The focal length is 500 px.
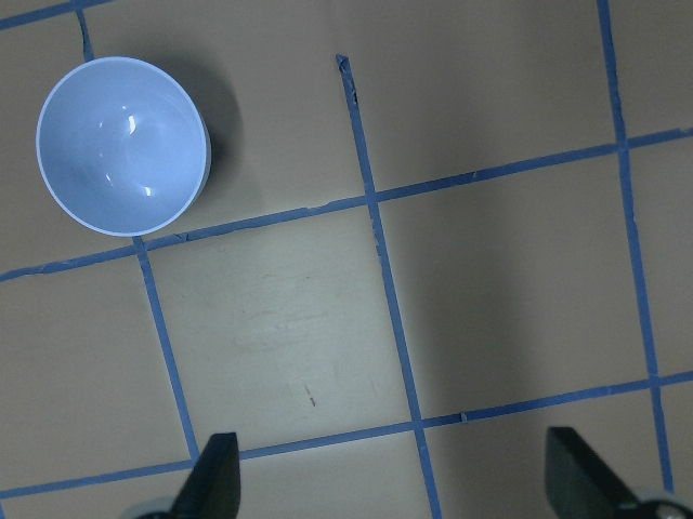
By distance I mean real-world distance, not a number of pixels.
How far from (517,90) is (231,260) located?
32.2cm

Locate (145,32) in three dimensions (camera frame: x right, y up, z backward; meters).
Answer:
(-0.196, 0.220, -0.482)

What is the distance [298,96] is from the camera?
48.3cm

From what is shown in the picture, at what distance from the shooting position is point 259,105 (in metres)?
0.486

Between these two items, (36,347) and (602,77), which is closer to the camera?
(602,77)

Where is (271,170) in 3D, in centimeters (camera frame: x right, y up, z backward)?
(-7.7, 9.0, -49.4)

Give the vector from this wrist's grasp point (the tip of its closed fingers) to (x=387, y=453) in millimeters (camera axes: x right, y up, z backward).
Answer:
(27, -145, -369)

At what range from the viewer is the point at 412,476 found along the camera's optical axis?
0.531 meters

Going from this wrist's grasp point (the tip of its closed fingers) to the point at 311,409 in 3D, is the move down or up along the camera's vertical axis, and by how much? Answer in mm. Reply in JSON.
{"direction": "down", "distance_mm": 98}

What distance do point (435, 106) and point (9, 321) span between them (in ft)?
1.621

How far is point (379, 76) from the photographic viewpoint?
1.563 ft

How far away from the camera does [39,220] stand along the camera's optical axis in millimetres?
514

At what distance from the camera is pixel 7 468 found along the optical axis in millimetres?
557

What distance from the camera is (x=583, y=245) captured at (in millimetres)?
488

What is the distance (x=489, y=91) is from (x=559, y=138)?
0.080 metres

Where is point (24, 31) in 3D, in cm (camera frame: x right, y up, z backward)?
(-31.8, 22.5, -48.8)

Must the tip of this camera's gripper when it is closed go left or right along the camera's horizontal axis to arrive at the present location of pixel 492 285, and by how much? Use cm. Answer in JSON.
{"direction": "right", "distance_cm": 12.9}

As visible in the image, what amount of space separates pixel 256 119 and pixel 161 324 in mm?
232

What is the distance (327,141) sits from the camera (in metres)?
0.487

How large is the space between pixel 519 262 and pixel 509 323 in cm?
6.3

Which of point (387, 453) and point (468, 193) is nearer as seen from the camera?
point (468, 193)

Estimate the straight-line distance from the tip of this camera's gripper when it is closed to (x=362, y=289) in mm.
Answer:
347

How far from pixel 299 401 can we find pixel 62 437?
26.6cm

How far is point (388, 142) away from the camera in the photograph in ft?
1.589

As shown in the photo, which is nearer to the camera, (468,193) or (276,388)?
(468,193)
